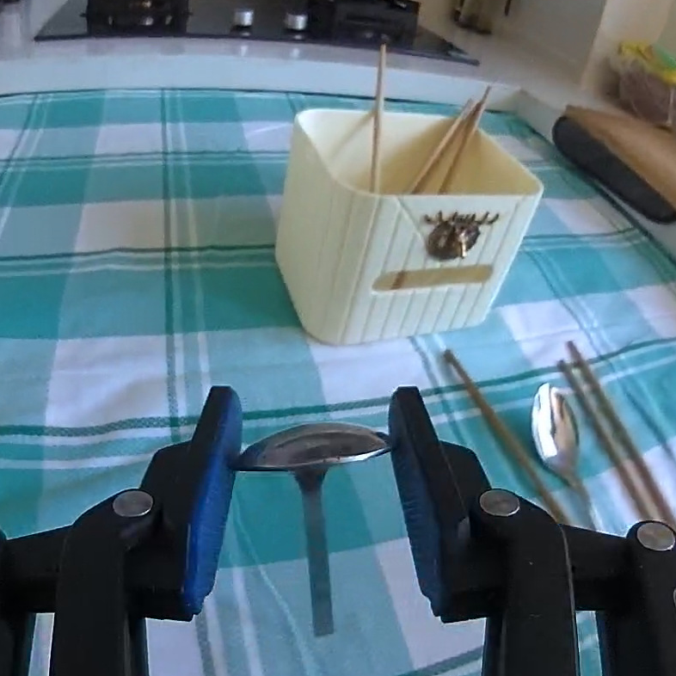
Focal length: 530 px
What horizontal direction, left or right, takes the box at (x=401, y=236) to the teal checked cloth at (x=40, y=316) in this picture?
Left

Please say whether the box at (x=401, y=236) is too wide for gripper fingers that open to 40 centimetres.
Nope

